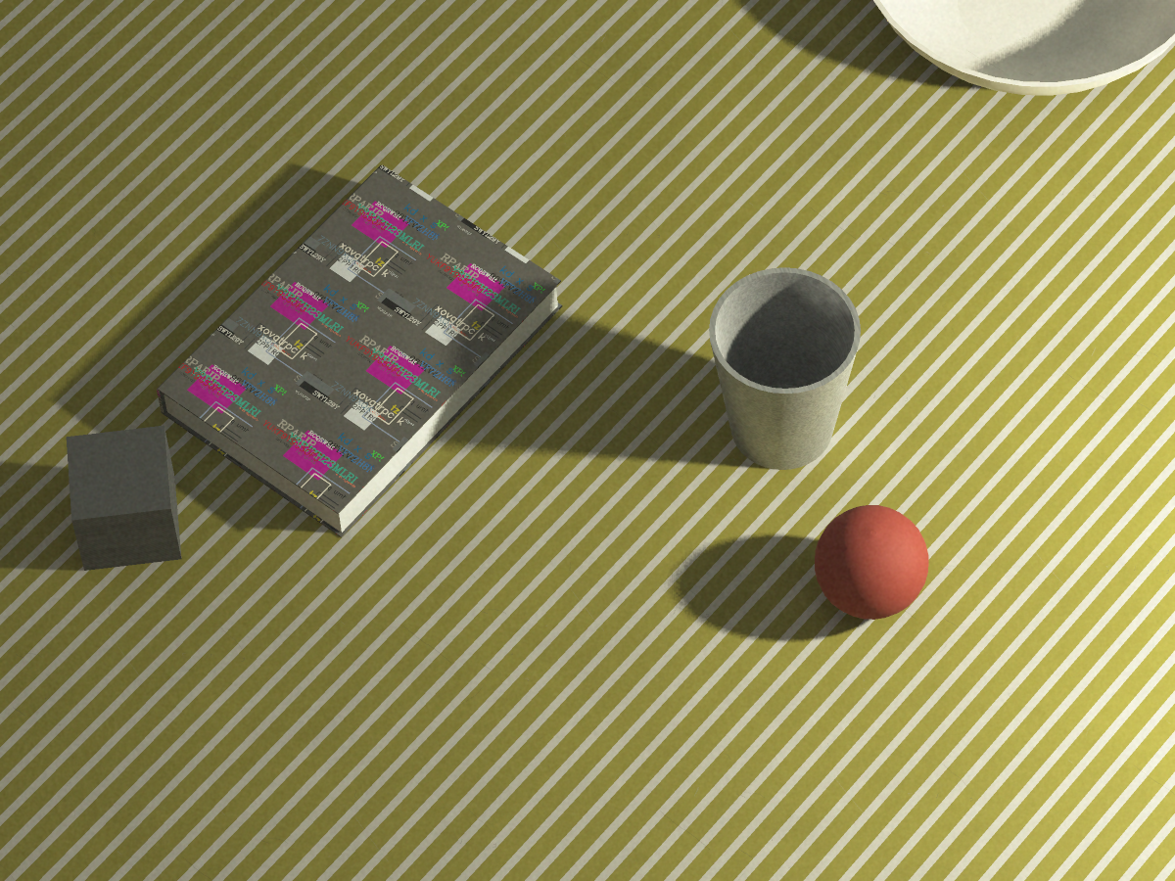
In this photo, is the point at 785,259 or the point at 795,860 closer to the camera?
the point at 795,860

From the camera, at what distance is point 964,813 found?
203.5 cm

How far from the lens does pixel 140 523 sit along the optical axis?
208.8 cm

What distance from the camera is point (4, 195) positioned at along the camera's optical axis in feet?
7.37

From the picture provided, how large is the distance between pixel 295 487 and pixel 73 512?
0.12 meters

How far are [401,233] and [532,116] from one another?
0.383 feet

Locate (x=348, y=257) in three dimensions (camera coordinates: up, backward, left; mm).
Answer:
(95, -2189, 125)

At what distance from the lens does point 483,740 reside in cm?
206.3

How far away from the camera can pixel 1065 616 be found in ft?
6.86

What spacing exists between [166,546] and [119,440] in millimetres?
59

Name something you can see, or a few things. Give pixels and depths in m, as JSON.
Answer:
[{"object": "block", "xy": [123, 497], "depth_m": 2.084}, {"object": "cup", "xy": [783, 362], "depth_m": 2.152}]

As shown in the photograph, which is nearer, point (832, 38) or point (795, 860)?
point (795, 860)

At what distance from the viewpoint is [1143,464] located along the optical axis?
2.14m

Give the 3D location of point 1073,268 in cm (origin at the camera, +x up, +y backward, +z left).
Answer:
(9.0, -220.4, -25.6)

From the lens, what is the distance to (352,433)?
2131 millimetres

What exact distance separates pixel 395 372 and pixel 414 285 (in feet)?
0.18

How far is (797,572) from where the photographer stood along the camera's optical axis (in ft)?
6.92

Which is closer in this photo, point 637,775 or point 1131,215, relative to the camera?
point 637,775
